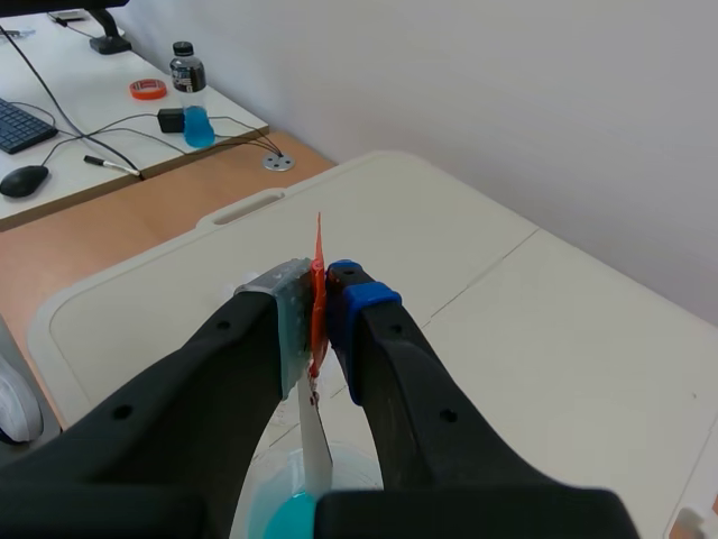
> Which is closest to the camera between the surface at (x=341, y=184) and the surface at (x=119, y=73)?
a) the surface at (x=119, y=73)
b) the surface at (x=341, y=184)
b
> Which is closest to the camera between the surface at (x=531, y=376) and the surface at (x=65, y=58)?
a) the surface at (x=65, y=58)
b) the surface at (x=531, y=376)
b
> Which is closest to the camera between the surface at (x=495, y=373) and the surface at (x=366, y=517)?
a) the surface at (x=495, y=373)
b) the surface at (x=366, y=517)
b
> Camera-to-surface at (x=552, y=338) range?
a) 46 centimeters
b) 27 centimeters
a
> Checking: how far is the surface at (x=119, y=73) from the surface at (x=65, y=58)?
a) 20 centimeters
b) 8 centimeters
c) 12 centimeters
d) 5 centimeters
a
